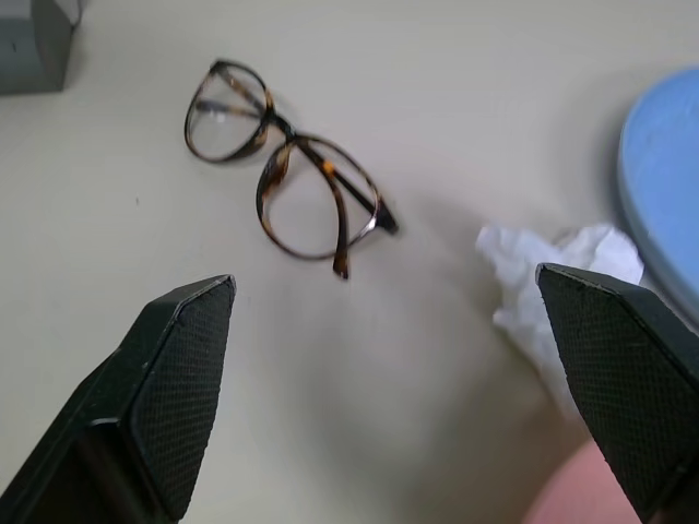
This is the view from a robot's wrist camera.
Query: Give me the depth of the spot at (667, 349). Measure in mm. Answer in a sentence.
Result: Looking through the camera, the spot at (667, 349) is about 61 millimeters away.
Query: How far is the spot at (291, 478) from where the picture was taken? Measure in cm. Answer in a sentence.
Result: Relative to the camera, the spot at (291, 478) sits at a depth of 13.1 centimeters.
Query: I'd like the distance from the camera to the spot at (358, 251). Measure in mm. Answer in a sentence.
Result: The spot at (358, 251) sits 189 millimeters from the camera.
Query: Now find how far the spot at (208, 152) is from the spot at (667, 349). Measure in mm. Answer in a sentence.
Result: The distance of the spot at (667, 349) from the spot at (208, 152) is about 203 millimeters.
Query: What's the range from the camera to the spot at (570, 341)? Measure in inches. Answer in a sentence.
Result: The spot at (570, 341) sits 3.4 inches from the camera.
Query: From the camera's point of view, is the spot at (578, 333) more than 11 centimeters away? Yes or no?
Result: No
